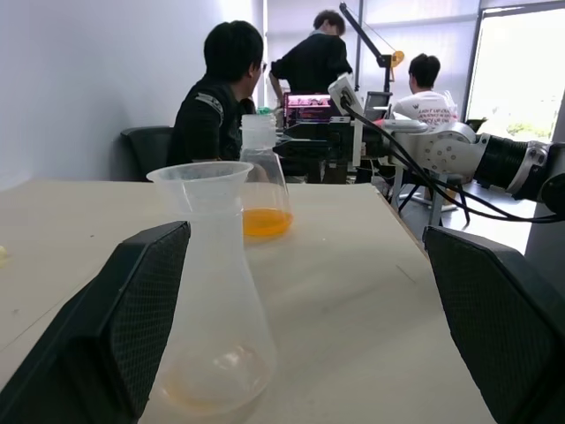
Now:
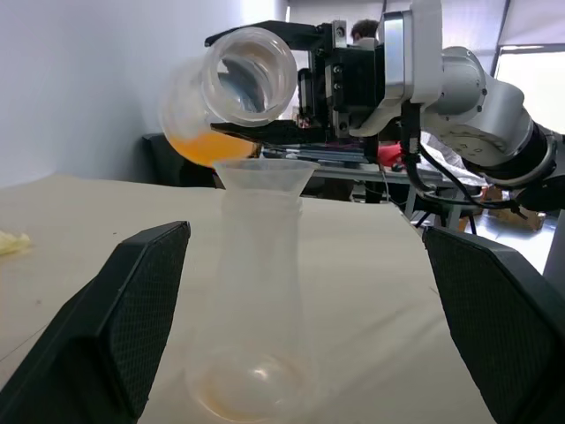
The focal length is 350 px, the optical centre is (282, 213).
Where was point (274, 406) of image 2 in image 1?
[236, 392]
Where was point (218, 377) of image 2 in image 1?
[184, 369]
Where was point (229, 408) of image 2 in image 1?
[192, 398]
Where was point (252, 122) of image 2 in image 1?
moved
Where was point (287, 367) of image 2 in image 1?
[251, 355]
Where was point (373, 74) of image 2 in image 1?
moved
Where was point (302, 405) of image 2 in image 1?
[262, 389]
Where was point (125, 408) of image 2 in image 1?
on the gripper
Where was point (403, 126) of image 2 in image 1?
moved
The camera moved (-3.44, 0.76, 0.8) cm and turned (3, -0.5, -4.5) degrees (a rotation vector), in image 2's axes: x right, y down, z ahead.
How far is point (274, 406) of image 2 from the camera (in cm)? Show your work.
Match in image 1: (236, 392)
Lens distortion: small
With the camera's turn undone = (236, 392) rotated by (-3, 0.5, 4.5) degrees = (223, 411)
Parallax in x = 223 - 274 = -51 px
Pixels from centre = 223 - 282 = -59 px
Depth = (focal length × move right - pixels from centre × move ahead) / parallax = (350 × (-3.44) - (-59) × 0.8) / (-51) = (-1204 - (-47.2)) / (-51) = -1156.8 / (-51) = 22.7 cm
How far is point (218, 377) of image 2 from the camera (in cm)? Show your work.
Match in image 1: (184, 369)
Lens distortion: small
With the camera's turn undone = (184, 369) rotated by (-3, 0.5, 4.5) degrees = (172, 383)
Parallax in x = 172 - 218 = -46 px
Pixels from centre = 172 - 282 = -110 px
Depth = (focal length × move right - pixels from centre × move ahead) / parallax = (350 × (-3.44) - (-110) × 0.8) / (-46) = (-1204 - (-88)) / (-46) = -1116 / (-46) = 24.3 cm
